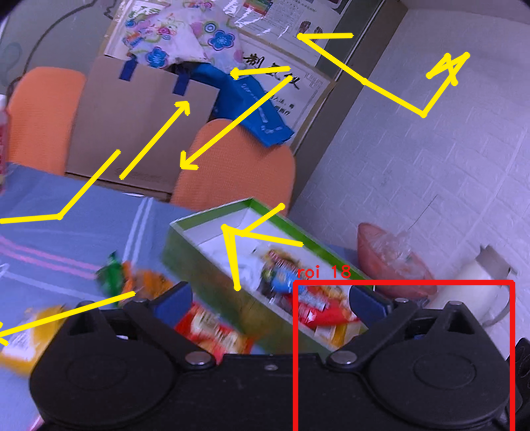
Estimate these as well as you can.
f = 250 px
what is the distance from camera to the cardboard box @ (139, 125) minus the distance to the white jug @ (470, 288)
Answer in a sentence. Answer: The cardboard box @ (139, 125) is farther from the camera than the white jug @ (470, 288) by 22.2 cm.
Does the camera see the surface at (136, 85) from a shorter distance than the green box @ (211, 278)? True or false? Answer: False.
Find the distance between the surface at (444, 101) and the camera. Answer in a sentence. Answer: The distance between the lens and the surface at (444, 101) is 57.9 cm.
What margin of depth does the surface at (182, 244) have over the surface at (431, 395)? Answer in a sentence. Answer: The distance from the camera to the surface at (182, 244) minus the distance to the surface at (431, 395) comes out to 23.6 cm.
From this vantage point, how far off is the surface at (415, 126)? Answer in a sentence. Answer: The distance between the lens and the surface at (415, 126) is 68.5 cm.
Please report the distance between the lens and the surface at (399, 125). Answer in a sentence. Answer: Along the camera's viewing axis, the surface at (399, 125) is 74.6 cm out.
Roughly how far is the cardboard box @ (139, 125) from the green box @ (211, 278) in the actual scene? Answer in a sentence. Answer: The vector from the cardboard box @ (139, 125) to the green box @ (211, 278) has a length of 56.6 cm.
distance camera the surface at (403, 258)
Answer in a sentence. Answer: Relative to the camera, the surface at (403, 258) sits at a depth of 49.7 cm.
